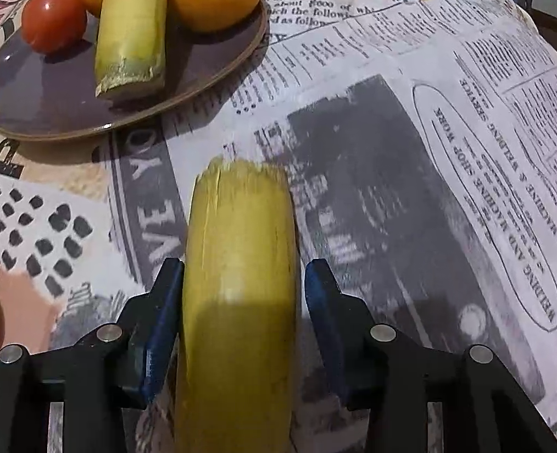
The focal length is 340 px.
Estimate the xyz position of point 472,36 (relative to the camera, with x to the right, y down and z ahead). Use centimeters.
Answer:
(13.0, -11.6, 16.8)

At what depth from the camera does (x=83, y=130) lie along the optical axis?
0.125m

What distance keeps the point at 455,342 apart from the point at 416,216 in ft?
0.174

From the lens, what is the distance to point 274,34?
174 millimetres

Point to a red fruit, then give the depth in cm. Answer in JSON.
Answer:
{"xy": [53, 17], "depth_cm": 14.6}

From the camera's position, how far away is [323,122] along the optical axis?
15.0cm

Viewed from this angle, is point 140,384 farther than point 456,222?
No

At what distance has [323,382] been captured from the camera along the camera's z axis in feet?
0.361

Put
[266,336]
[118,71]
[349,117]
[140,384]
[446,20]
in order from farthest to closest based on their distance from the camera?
[446,20], [349,117], [118,71], [266,336], [140,384]

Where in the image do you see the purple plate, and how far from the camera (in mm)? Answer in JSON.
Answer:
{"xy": [49, 98], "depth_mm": 156}

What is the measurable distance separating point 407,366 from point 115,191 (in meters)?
0.131

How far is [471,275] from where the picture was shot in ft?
0.397

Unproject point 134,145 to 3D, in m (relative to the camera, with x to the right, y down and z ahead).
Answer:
(-0.067, -0.037, 0.145)

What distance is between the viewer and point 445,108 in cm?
15.0

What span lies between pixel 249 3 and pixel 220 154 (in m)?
0.094

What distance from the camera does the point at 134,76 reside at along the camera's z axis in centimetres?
12.5

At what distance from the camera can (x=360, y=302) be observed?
3.78 inches

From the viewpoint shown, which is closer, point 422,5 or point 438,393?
point 438,393

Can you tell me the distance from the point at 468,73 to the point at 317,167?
0.363 feet
